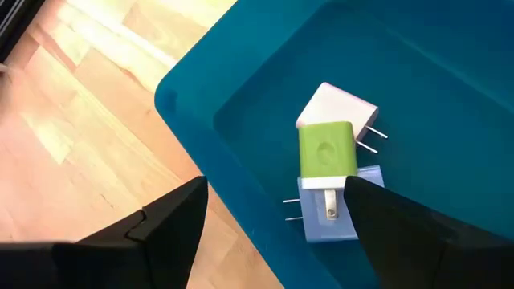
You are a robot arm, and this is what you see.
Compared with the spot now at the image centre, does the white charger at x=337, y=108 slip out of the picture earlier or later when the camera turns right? later
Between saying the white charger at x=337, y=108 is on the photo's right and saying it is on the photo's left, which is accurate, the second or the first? the first
